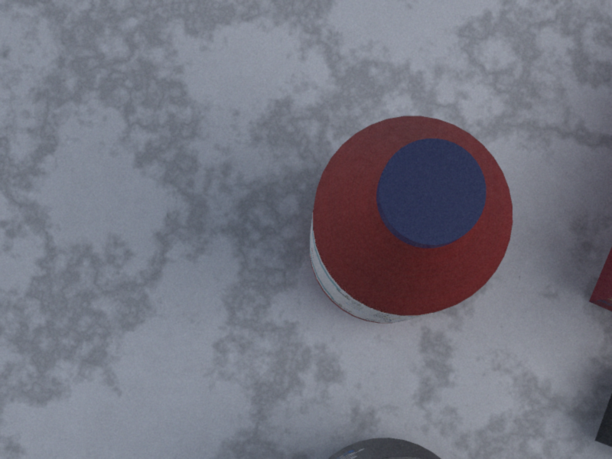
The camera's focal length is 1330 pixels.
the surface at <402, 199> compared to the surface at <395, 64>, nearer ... the surface at <402, 199>
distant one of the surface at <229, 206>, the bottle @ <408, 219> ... the surface at <229, 206>
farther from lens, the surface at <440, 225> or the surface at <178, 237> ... the surface at <178, 237>
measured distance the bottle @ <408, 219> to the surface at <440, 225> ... 0.3 inches
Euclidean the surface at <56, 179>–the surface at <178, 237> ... 2.3 inches
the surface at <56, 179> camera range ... 22.8 inches
